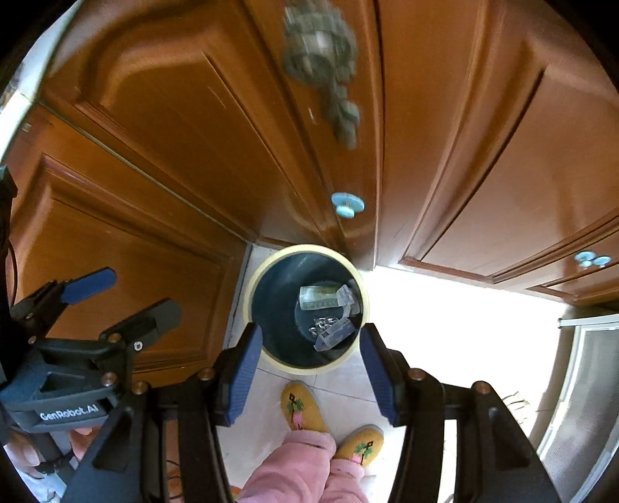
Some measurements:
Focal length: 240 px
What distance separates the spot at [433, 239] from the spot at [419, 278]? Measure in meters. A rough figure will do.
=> about 0.28 m
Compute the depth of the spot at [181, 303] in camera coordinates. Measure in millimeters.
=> about 461 mm
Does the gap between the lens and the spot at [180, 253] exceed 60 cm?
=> nope
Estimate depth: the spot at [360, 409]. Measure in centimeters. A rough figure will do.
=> about 56 cm
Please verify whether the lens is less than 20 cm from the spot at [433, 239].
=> nope
